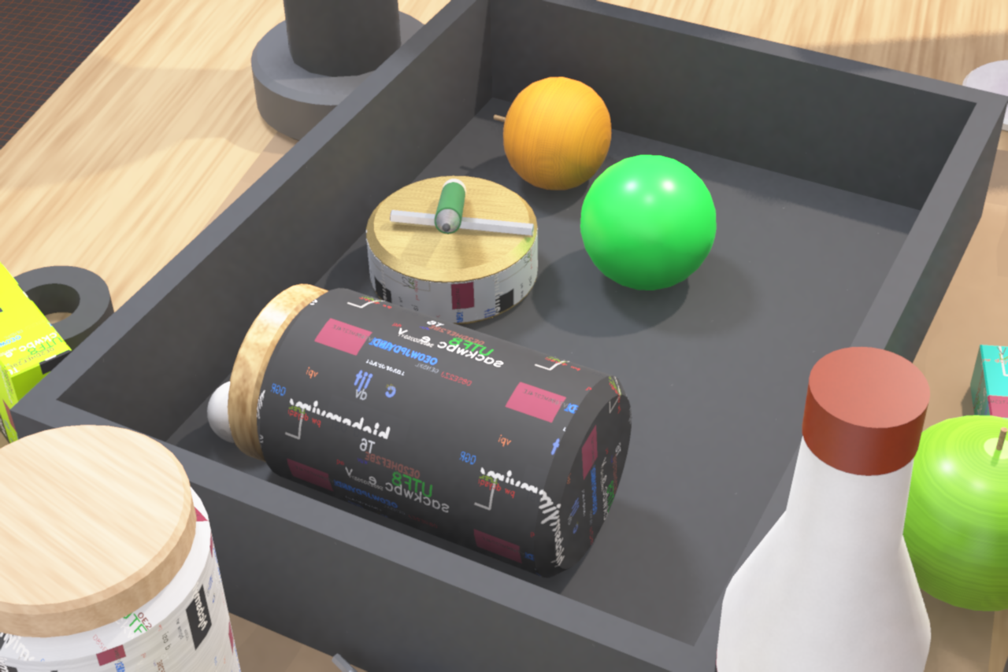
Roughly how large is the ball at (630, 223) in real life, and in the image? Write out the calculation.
Actual size ≈ 6.5 cm
Edges: (580, 223), (715, 223)
Apparent size = 715 - 580 = 135 px
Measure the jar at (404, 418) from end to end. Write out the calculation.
Actual size ≈ 16.7 cm
Edges: (235, 362), (616, 489)
Apparent size = sqrt((616 - 235)^2 + (489 - 362)^2) = 402 px
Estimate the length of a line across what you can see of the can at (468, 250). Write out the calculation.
Actual size ≈ 8.3 cm
Edges: (368, 250), (537, 250)
Apparent size = 537 - 368 = 169 px
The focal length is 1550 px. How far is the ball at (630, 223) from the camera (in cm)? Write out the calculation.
Distance = focal length * actual size / apparent size = 1550 * 6.5 / 135 = 74.6 cm
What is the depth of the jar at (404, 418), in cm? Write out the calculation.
Distance = focal length * actual size / apparent size = 1550 * 16.7 / 402 = 64.4 cm
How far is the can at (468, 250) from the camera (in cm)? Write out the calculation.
Distance = focal length * actual size / apparent size = 1550 * 8.3 / 169 = 76.1 cm
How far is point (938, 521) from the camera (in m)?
0.59
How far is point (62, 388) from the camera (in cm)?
62.6
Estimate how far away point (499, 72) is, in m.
0.90
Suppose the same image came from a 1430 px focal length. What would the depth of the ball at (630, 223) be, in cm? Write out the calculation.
Distance = focal length * actual size / apparent size = 1430 * 6.5 / 135 = 68.9 cm
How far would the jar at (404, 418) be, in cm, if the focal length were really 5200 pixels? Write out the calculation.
Distance = focal length * actual size / apparent size = 5200 * 16.7 / 402 = 216.0 cm
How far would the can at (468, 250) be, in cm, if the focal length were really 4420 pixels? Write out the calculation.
Distance = focal length * actual size / apparent size = 4420 * 8.3 / 169 = 217.1 cm
